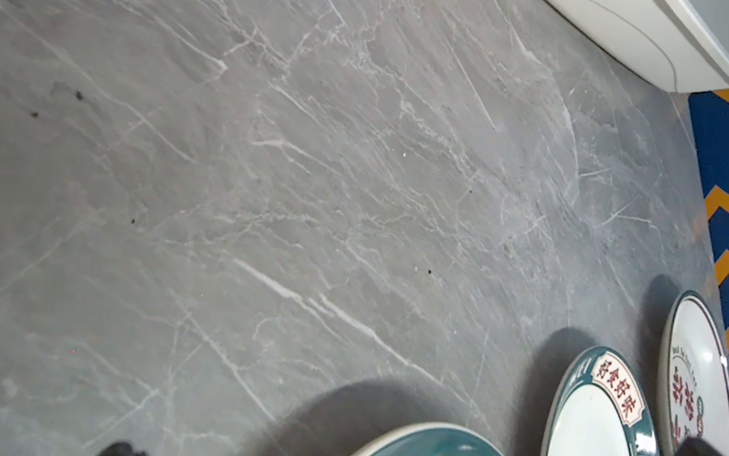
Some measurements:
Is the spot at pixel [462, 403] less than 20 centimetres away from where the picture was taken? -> no
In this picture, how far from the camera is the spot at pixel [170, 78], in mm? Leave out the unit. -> 187
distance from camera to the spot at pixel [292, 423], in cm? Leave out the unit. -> 21.2
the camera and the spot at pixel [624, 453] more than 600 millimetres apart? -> no
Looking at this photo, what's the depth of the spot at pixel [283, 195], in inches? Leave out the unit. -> 8.5
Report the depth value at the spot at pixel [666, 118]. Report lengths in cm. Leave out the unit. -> 59.4
